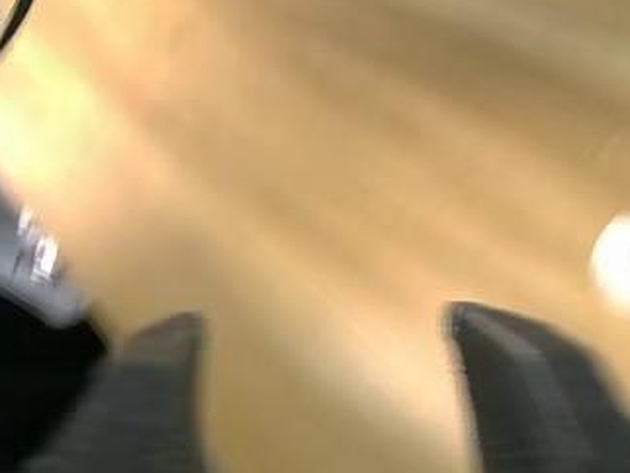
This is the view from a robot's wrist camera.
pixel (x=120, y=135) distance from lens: 45.9 centimetres
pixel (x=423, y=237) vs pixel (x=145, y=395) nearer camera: pixel (x=145, y=395)
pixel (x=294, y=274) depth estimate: 35.3 centimetres
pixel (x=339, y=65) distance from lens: 35.7 centimetres
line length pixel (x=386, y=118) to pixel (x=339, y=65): 4.1 centimetres
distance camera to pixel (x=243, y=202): 38.2 centimetres
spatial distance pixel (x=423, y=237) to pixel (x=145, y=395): 24.6 centimetres
